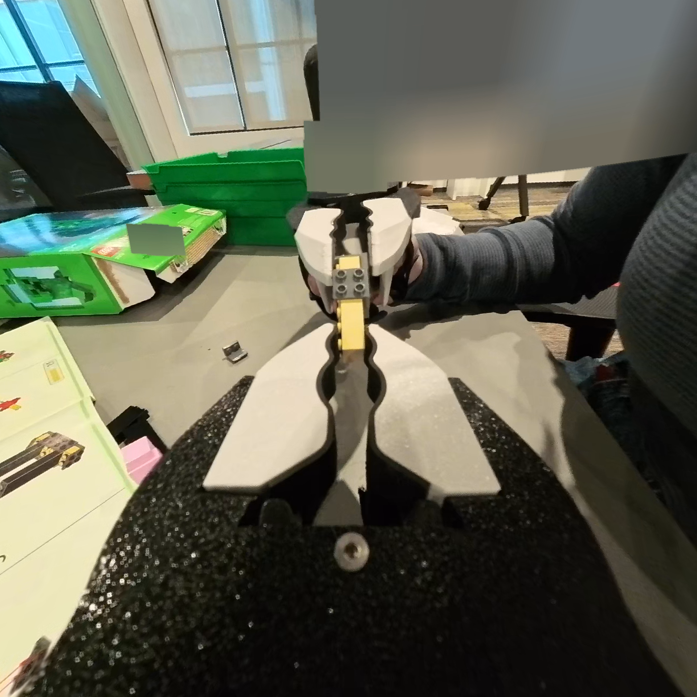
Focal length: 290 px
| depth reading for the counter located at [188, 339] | 0.310 m |
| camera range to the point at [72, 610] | 0.138 m |
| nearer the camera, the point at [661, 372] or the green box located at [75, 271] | The point at [661, 372] |
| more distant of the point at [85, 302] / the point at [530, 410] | The point at [85, 302] |
